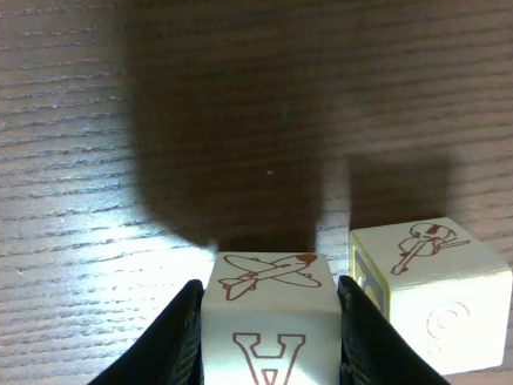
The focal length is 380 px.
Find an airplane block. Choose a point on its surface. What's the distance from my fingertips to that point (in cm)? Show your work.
Where the fingertips would meet: at (263, 312), depth ≈ 9.5 cm
Airplane block: at (271, 304), depth ≈ 8.2 cm
Forward = object depth - fingertip depth = 8.2 - 9.5 = -1.3 cm
Right of the fingertips ≈ 0.2 cm
Down from the fingertips ≈ -0.6 cm
Total distance = √(forward² + right² + down²) = √((-1.3)² + 0.2² + (-0.6)²) = 1.4 cm
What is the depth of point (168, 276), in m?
0.11
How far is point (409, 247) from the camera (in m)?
0.10
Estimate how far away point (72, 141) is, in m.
0.10
